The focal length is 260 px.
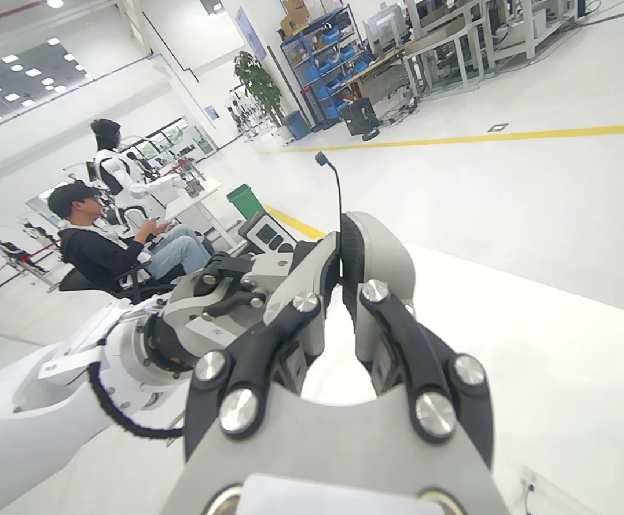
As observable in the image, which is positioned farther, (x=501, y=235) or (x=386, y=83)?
(x=386, y=83)

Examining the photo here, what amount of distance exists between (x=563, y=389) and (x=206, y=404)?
37.5cm

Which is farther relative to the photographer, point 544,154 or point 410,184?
point 410,184

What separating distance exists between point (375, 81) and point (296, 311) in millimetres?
4368

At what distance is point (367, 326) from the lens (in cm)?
8.8

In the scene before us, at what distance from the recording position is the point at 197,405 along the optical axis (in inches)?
2.76

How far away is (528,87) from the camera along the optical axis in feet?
6.79

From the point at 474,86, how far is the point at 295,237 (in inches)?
110.56

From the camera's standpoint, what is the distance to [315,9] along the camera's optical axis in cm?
367.0

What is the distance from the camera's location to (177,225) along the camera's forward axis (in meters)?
2.29

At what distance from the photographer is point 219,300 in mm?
182

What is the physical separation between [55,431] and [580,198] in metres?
1.80

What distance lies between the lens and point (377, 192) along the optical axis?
85.17 inches

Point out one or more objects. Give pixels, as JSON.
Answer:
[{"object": "zip tie", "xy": [340, 197]}]

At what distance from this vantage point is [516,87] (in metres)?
2.17

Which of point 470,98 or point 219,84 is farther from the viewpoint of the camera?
point 219,84

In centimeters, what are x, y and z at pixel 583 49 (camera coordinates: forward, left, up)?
(200.6, -263.2, 200.9)

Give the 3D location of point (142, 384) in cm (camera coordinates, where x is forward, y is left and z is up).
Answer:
(24.0, 13.5, -10.0)
